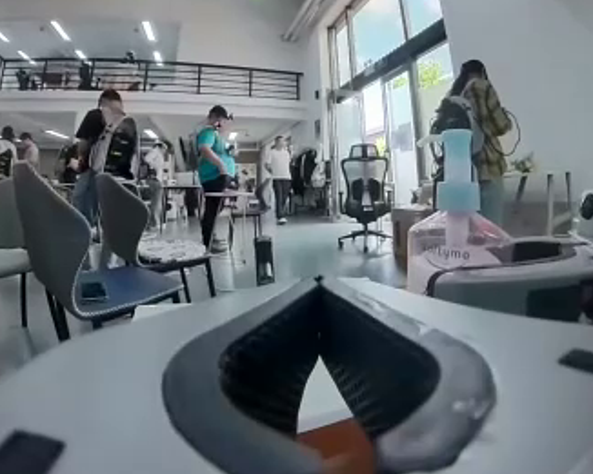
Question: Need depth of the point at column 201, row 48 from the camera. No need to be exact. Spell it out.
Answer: Five hundred eighteen centimetres.

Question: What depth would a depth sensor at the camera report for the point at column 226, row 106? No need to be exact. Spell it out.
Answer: Five hundred fifty-three centimetres.

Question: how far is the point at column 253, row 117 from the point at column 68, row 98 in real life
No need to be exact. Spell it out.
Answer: Four hundred seventeen centimetres.

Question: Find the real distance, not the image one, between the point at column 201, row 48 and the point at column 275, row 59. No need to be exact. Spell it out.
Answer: One hundred eighty-six centimetres.

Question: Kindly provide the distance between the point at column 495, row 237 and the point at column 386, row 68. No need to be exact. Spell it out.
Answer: Four hundred forty-six centimetres.

